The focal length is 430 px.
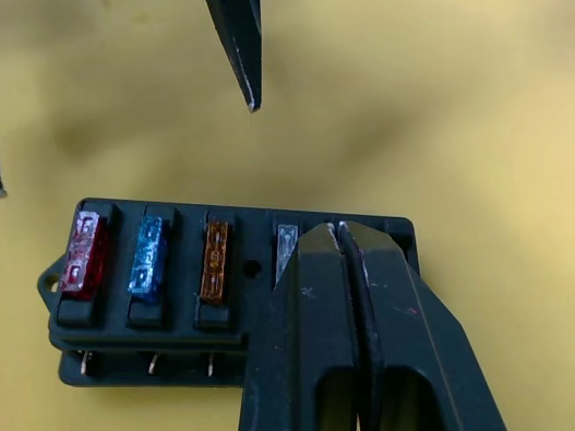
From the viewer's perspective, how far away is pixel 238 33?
120 mm

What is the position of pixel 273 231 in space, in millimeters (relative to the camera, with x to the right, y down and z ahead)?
(-4, 5, 120)

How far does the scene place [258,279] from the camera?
11.6cm

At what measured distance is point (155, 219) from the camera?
4.58 inches

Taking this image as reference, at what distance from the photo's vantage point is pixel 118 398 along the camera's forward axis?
121 millimetres

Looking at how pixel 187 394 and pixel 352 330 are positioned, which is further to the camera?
pixel 187 394

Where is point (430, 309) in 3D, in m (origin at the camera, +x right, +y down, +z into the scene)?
(0.022, 0.015, 0.067)

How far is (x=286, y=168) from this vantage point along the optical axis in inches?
6.13

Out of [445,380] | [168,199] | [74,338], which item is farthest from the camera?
[168,199]

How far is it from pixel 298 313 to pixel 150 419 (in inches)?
3.11

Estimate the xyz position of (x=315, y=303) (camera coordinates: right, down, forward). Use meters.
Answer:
(0.004, 0.013, 0.065)

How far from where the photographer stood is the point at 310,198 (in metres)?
0.151

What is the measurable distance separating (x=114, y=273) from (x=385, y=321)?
0.262ft

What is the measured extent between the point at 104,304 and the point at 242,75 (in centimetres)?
7.3

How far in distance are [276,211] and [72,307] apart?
0.058 meters

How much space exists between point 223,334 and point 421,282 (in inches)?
2.24

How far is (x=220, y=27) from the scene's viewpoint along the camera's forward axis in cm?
12.3

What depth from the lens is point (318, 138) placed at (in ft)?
0.536

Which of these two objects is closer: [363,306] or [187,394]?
[363,306]

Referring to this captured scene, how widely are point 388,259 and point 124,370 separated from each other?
3.22 inches

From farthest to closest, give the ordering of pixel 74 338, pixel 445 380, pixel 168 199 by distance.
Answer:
pixel 168 199, pixel 74 338, pixel 445 380

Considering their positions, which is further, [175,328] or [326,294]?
[175,328]

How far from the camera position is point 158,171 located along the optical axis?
0.150 meters
